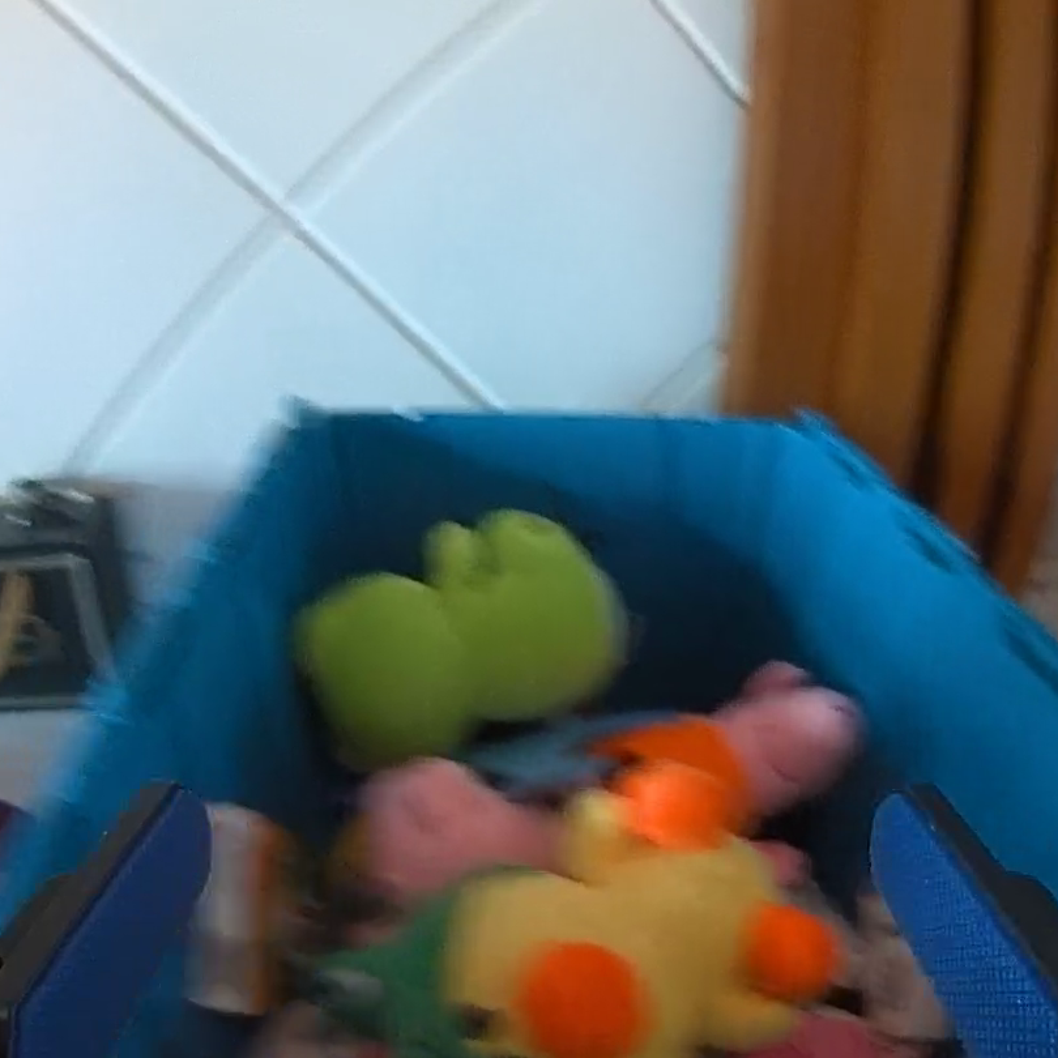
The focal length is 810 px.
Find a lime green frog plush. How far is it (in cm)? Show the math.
Location: (510, 630)
Edge pixels: (312, 687), (607, 579)
Span in pixels = √((607 − 312)² + (687 − 579)²) = 314 px
True span ≈ 20.0 cm
Depth = focal length × true span / span in pixels = 810 × 20.0 / 314 = 51.6 cm
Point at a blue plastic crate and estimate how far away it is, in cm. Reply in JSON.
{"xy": [750, 541], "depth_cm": 64.3}
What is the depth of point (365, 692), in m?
0.469
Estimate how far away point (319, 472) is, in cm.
56.7
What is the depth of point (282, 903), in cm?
31.5
